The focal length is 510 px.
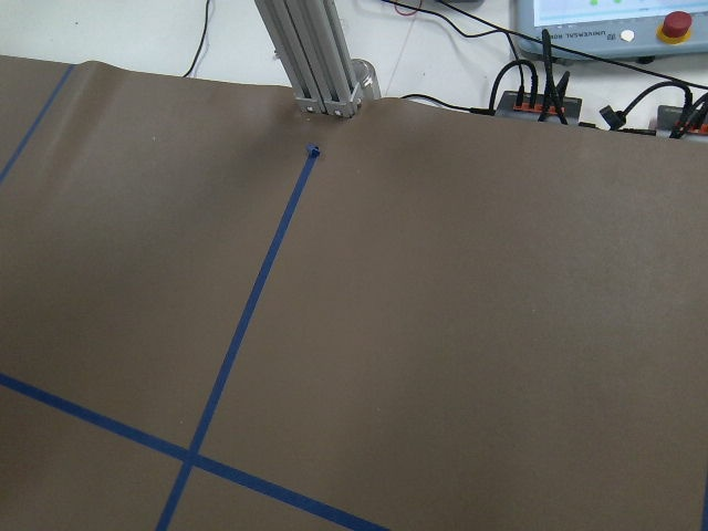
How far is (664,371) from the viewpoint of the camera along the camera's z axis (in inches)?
15.57

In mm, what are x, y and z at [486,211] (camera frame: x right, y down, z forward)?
(123, -49, 481)

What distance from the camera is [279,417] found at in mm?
446

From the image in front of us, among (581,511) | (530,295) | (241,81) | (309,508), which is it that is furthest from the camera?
(241,81)

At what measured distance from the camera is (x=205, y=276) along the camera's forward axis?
520 mm

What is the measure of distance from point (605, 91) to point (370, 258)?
37.0 centimetres

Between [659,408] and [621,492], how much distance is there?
70mm

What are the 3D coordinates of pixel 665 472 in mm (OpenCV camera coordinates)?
(224, 152, 369)

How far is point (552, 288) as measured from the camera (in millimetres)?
439

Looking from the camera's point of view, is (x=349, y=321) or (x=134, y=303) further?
(x=134, y=303)

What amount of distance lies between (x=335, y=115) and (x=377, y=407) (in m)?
0.316

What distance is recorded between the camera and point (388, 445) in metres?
0.418

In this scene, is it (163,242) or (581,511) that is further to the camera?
(163,242)

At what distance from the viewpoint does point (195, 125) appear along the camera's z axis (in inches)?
23.82

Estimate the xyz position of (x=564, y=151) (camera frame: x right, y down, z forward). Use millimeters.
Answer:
(200, -108, 488)

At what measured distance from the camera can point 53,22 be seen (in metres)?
0.928

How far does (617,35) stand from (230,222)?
506 mm

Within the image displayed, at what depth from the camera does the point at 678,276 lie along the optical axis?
0.421 m

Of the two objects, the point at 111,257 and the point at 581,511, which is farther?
the point at 111,257

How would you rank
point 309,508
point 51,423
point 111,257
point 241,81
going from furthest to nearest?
1. point 241,81
2. point 111,257
3. point 51,423
4. point 309,508

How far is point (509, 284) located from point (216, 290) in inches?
11.06

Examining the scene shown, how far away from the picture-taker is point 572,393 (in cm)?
40.4

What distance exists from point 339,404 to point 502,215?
0.228m
